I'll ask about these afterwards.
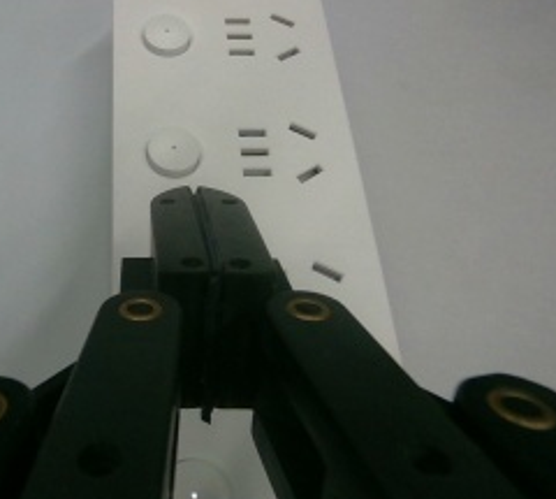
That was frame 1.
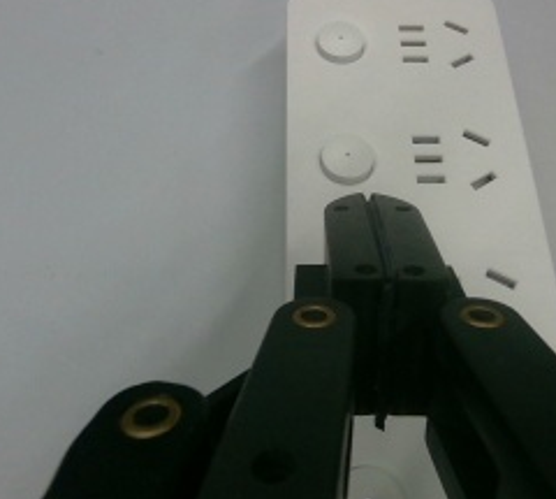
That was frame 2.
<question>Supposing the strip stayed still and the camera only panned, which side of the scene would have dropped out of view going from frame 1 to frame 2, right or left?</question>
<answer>right</answer>
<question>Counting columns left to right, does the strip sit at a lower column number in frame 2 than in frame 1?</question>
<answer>no</answer>
